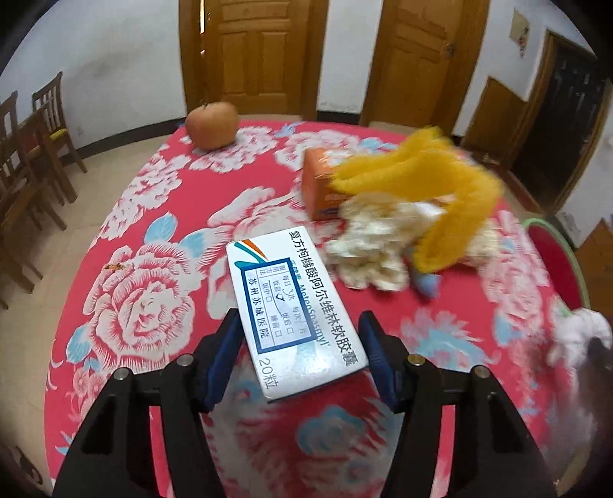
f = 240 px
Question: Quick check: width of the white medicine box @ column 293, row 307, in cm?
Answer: approximately 4.9 cm

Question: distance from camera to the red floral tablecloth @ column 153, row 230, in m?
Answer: approximately 0.183 m

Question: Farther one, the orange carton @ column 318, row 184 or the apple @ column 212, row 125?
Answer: the apple

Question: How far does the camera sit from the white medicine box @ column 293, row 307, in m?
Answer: approximately 0.110 m

